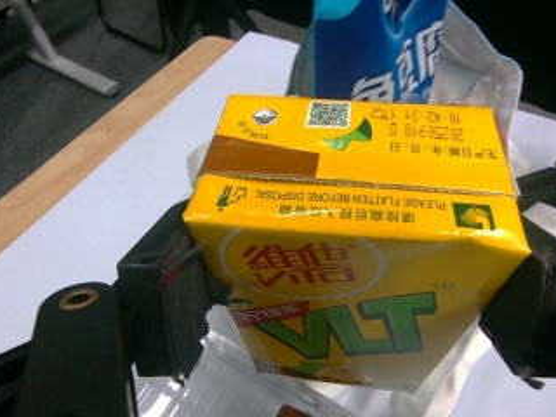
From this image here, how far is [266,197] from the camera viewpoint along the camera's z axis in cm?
7.9

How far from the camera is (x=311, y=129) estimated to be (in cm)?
9.0

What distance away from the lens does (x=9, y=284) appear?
33.6 centimetres

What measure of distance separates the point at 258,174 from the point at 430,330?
0.062m

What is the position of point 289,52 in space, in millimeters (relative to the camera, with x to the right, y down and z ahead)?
(16, -212, 513)

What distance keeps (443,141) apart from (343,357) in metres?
0.085

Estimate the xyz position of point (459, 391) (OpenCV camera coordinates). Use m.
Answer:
(0.130, 0.131, 0.260)

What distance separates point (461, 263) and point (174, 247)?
0.058 m

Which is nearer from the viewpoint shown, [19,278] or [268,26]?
[19,278]

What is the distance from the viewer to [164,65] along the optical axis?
1.605m

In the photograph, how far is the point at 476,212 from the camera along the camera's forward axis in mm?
73

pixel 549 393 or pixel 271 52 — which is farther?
pixel 271 52

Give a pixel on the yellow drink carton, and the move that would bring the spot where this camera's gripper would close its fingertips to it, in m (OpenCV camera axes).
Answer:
(351, 261), offset (-0.001, 0.004, -0.033)

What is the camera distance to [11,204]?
41.5 centimetres

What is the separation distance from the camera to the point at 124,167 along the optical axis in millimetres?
408

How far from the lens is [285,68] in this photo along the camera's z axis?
49.3cm

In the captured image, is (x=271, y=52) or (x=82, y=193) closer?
(x=82, y=193)

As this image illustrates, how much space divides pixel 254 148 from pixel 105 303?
0.145 feet
